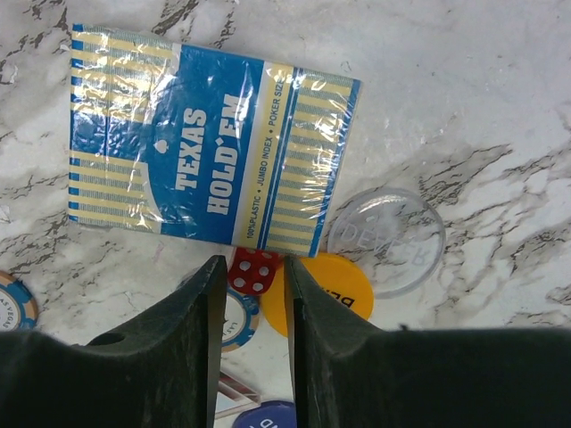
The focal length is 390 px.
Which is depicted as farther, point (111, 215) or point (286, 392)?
point (286, 392)

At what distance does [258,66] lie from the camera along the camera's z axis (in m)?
0.121

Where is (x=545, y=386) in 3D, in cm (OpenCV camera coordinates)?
(2.1, 1.4, 3.2)

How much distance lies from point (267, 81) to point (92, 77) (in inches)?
2.11

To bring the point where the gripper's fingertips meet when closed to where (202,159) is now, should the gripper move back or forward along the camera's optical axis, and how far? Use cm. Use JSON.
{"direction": "back", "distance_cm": 2.1}

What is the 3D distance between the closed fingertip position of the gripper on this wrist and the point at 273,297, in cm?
2.6

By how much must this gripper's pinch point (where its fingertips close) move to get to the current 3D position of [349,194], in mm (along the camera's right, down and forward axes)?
(37, -28, 12)

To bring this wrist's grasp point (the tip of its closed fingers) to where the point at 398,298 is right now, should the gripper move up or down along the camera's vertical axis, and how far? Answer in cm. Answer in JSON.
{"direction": "down", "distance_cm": 1.9}

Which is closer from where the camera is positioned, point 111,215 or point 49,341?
point 49,341

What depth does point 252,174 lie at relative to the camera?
0.433 feet

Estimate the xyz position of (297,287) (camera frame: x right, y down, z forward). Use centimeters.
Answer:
(0.3, 2.1, 10.8)

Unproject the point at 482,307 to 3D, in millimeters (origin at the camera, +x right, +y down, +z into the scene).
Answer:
(94, 44, 187)

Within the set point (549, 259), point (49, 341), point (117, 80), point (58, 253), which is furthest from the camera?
point (549, 259)

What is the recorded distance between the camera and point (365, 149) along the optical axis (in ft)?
0.507

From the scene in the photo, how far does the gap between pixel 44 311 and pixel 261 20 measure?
0.153 meters

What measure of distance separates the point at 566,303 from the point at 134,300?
0.205m

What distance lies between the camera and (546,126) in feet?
0.517

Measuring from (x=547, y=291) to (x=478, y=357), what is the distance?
0.620 feet

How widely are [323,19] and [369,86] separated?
0.029 meters

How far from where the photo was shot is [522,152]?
0.527ft

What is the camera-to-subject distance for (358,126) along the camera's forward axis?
0.151 m

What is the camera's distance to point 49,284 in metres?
0.163

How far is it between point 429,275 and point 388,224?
3.3 centimetres

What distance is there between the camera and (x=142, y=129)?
4.82 inches

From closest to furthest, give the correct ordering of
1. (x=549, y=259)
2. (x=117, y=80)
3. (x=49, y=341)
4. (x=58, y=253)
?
1. (x=49, y=341)
2. (x=117, y=80)
3. (x=58, y=253)
4. (x=549, y=259)

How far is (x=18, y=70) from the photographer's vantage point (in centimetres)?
13.3

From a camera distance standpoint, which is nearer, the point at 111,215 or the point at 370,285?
the point at 111,215
